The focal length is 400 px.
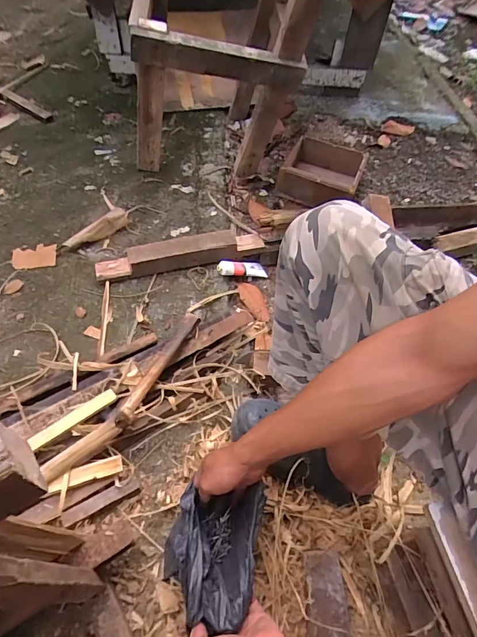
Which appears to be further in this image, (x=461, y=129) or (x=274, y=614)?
(x=461, y=129)

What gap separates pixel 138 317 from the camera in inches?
33.71

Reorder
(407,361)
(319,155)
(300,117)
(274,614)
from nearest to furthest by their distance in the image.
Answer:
1. (407,361)
2. (274,614)
3. (319,155)
4. (300,117)

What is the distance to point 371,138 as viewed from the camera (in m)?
1.524

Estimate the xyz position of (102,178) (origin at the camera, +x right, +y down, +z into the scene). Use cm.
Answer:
(-38.4, -39.5, 110.8)

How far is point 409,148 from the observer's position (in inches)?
59.47

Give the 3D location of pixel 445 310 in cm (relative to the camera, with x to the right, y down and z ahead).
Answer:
(17.3, -0.7, 33.0)

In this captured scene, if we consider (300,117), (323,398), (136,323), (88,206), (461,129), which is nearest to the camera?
(323,398)

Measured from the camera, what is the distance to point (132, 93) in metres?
1.321

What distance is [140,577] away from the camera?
0.594 metres

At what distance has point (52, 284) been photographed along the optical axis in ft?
2.932

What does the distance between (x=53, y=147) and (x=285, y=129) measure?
2.603ft

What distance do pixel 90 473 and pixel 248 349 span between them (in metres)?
0.384

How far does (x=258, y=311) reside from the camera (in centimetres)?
93.1

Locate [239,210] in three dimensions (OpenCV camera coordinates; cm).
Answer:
(0.2, -31.6, 115.2)

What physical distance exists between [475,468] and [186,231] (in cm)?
82.9

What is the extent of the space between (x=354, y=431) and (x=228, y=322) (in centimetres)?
42.9

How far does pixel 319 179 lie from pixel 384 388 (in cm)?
93.6

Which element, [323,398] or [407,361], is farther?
[323,398]

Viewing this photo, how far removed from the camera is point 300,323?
0.485 m

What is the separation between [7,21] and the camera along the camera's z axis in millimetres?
1552

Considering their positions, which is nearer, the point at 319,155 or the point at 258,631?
the point at 258,631

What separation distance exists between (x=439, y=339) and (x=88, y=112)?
52.25 inches
